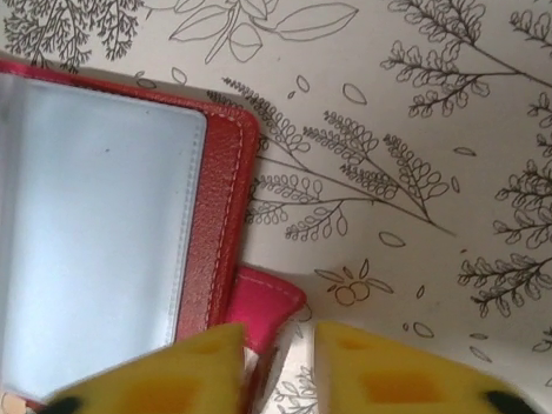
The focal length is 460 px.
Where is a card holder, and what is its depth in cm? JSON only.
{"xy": [110, 188], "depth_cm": 12.5}
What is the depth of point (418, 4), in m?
0.108
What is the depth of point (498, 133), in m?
0.105
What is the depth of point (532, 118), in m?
0.103
